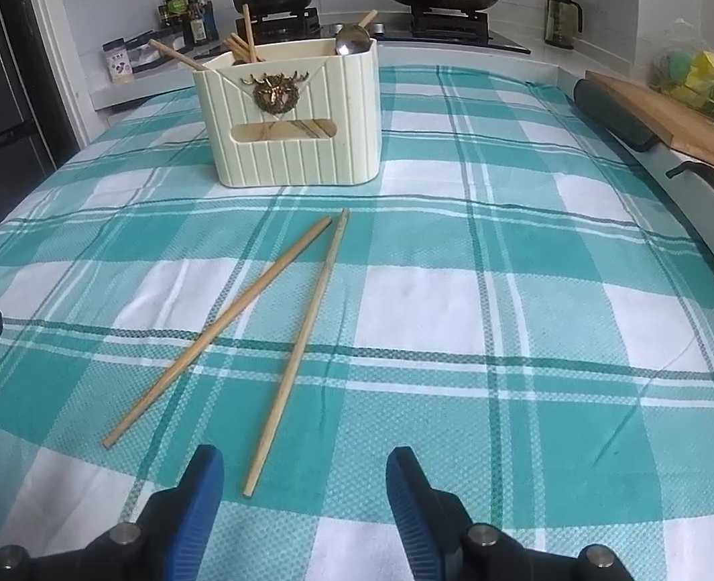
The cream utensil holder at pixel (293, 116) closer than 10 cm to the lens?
No.

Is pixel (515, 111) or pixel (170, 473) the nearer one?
Pixel (170, 473) is nearer.

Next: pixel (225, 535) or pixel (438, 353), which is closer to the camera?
Pretty sure it's pixel (225, 535).

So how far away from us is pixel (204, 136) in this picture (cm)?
I'd say 51.8 cm.

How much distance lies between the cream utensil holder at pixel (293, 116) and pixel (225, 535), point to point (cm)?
It's about 31.5 cm.

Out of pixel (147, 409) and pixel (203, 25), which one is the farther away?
Pixel (203, 25) sits farther back.

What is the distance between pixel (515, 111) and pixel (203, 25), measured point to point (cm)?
My estimate is 102.4 cm.

